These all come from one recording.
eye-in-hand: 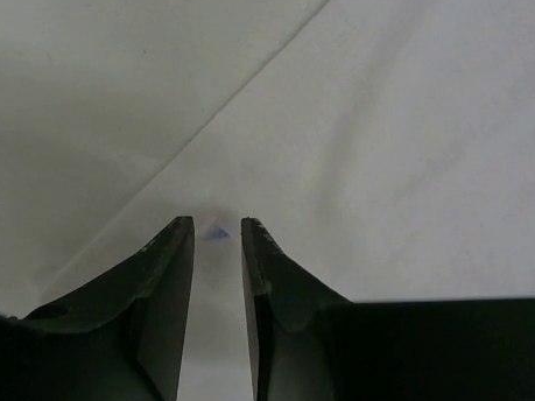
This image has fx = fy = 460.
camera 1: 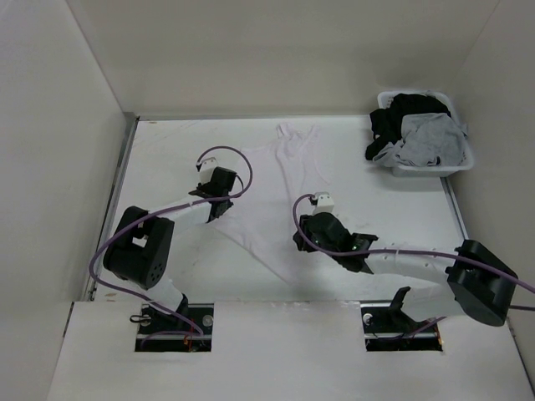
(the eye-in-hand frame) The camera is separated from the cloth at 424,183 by 17.6 cm.
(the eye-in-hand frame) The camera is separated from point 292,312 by 7.4 cm.
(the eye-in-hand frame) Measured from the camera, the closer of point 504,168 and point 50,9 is point 50,9.
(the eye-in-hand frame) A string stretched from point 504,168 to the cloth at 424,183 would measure 3.1 cm.
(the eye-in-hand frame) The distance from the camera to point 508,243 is 18.4 cm.
